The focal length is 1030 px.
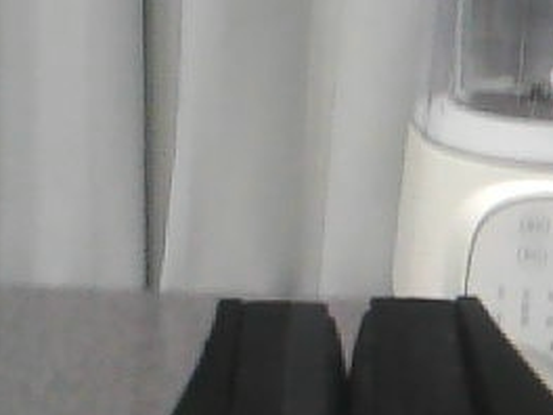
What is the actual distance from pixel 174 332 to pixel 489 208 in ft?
0.868

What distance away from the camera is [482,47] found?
71.1 cm

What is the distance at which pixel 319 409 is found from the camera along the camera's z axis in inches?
3.74

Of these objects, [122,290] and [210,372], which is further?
[122,290]

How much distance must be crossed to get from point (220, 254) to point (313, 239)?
0.073 meters

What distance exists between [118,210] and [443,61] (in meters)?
0.272

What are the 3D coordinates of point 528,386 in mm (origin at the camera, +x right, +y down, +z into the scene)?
(23, 16, 96)

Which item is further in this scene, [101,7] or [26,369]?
[101,7]

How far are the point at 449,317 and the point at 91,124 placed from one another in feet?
2.291

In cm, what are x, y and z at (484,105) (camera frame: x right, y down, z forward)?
(13.7, -6.7, 67.5)

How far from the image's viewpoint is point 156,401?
67.0 centimetres

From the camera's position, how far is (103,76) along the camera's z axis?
778 mm

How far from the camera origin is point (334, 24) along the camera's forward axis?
77.7cm

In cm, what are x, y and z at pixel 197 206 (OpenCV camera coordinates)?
(-6.0, -0.1, 80.5)

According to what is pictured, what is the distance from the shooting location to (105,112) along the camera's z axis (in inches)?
30.95

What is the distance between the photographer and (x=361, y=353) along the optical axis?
0.107 metres

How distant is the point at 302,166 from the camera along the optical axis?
2.654ft

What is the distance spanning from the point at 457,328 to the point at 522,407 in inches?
0.80

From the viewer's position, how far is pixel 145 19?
0.783 metres

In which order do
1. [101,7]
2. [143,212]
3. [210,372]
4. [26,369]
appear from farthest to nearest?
1. [143,212]
2. [101,7]
3. [26,369]
4. [210,372]

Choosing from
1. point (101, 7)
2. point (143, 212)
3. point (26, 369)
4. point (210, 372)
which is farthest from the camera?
point (143, 212)

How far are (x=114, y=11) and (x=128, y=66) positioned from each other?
42 mm
